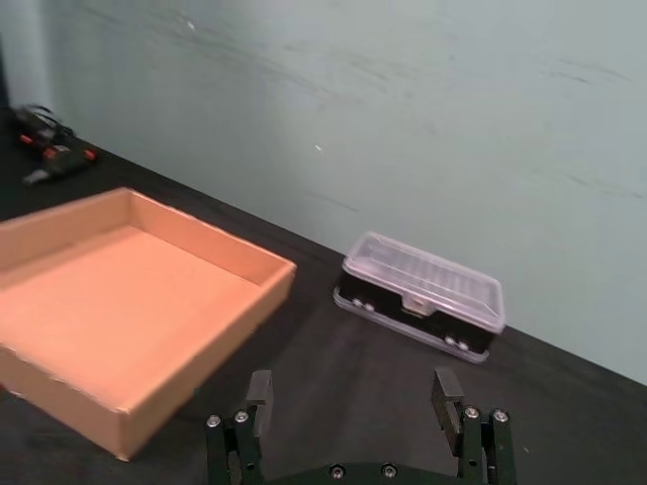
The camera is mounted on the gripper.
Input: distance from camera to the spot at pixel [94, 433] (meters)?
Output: Looks like 0.218 m.
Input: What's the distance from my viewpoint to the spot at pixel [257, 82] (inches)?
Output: Looks like 29.8 in.
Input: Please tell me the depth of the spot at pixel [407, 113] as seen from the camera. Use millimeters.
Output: Somewhere near 664 mm.
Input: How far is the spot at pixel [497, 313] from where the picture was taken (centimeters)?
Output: Estimated at 37.4 cm.
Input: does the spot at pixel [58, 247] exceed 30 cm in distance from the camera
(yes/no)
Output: yes
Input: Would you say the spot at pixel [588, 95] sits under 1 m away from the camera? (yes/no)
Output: yes
